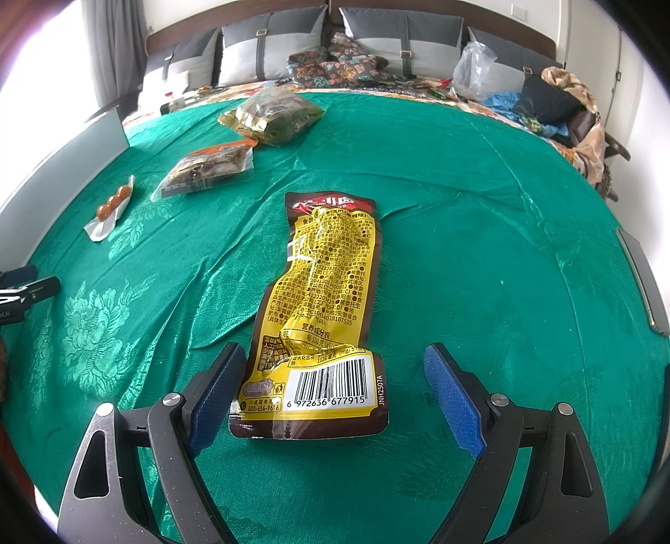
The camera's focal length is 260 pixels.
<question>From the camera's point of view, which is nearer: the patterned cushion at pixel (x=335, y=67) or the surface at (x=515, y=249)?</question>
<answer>the surface at (x=515, y=249)</answer>
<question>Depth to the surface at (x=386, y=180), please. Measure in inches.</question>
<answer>8.3 inches</answer>
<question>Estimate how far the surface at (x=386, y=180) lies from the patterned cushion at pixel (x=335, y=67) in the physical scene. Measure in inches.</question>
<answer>34.5 inches</answer>
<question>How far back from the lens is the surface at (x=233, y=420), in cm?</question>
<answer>8.9 centimeters</answer>
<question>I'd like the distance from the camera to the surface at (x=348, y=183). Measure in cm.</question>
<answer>21.0 centimeters</answer>
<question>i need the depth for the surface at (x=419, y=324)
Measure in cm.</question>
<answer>13.0 centimeters</answer>
